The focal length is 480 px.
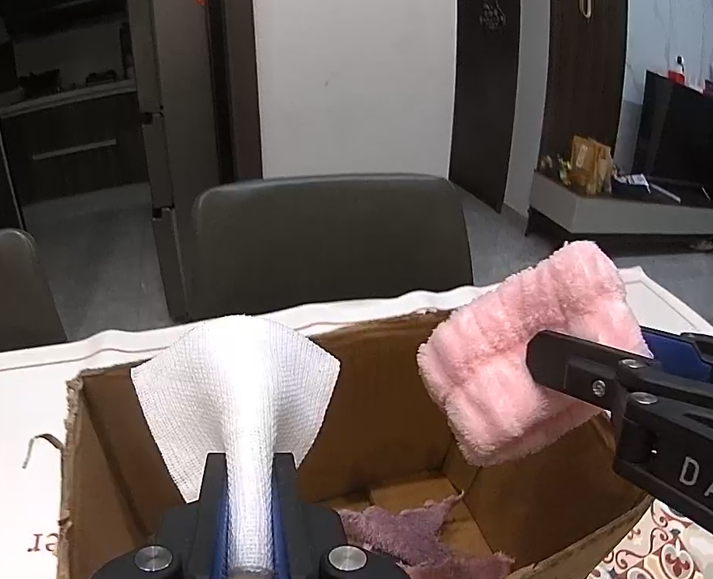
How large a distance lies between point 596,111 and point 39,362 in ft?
9.77

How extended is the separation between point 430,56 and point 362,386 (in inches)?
49.93

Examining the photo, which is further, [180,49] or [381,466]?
[180,49]

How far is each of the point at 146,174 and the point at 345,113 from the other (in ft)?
7.00

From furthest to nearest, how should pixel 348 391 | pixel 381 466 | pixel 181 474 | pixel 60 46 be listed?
pixel 60 46, pixel 381 466, pixel 348 391, pixel 181 474

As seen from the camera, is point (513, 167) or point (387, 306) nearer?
point (387, 306)

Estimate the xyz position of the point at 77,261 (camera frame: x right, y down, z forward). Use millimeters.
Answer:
(-1395, -173, 2124)

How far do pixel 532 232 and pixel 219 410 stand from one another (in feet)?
9.36

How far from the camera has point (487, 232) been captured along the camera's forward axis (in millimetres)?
2707

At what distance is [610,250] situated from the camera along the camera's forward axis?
2516 millimetres

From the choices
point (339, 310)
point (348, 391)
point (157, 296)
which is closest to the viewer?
point (348, 391)

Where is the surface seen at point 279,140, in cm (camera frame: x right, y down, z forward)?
(-19.5, -40.9, 125.1)

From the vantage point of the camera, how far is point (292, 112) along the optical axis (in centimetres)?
122.3

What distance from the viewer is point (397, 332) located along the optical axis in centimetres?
25.3

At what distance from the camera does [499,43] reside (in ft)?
8.71

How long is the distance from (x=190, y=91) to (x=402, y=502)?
1.33 meters

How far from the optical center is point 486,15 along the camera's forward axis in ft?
8.84

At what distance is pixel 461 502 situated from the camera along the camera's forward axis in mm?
316

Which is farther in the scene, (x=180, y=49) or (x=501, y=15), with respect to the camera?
(x=501, y=15)

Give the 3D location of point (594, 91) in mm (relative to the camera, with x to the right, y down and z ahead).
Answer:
(1463, -1176, 2408)

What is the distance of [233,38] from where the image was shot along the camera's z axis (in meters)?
1.07

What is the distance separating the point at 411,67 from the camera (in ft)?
4.17

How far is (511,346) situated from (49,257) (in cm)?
260.1
